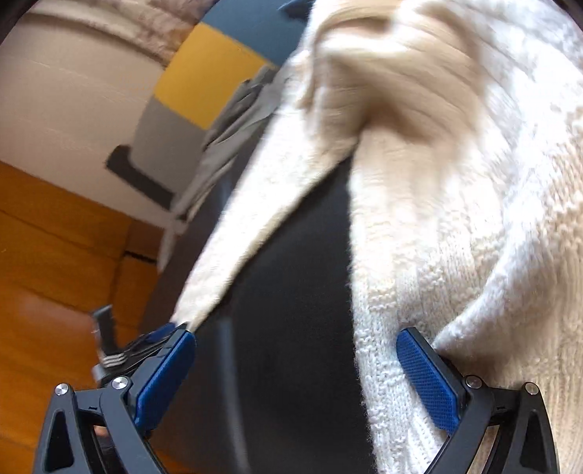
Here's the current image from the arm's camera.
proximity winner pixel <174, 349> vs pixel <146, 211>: Pixel <174, 349>
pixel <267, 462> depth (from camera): 0.122 m
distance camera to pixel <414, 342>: 0.084 m
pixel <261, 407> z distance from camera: 0.152 m
